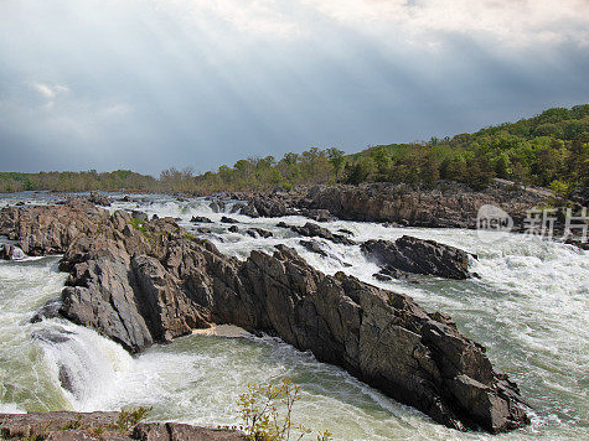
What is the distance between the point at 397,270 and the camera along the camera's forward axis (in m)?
31.9

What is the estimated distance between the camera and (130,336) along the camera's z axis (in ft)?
53.7

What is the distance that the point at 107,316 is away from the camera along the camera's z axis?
16.2 metres

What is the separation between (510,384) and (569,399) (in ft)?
6.91

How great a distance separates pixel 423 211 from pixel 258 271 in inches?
1565

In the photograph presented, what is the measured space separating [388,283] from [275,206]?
1207 inches

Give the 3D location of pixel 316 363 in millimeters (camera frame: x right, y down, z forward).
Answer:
(810, 5751, 16672)

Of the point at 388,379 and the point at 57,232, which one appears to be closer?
the point at 388,379

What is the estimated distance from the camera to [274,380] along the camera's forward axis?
1468 cm

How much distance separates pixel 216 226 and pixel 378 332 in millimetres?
28548

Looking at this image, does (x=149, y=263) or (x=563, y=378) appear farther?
(x=149, y=263)

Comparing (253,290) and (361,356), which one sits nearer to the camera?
(361,356)

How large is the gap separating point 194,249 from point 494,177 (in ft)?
228

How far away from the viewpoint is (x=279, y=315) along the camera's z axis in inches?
740

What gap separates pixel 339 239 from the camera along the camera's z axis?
36718 mm

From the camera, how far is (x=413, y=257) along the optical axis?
1301 inches

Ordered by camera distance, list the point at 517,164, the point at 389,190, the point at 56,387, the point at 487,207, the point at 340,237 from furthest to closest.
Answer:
the point at 517,164 → the point at 389,190 → the point at 487,207 → the point at 340,237 → the point at 56,387

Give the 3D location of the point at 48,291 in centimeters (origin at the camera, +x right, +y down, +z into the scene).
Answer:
(-1182, 345, 1879)

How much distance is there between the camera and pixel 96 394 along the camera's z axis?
12.8 meters

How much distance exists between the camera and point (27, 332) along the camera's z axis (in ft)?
46.5

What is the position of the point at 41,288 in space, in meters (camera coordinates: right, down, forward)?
(-12.60, 3.38, 19.40)

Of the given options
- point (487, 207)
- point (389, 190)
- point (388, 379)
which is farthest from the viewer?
point (389, 190)

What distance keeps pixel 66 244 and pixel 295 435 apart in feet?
87.9
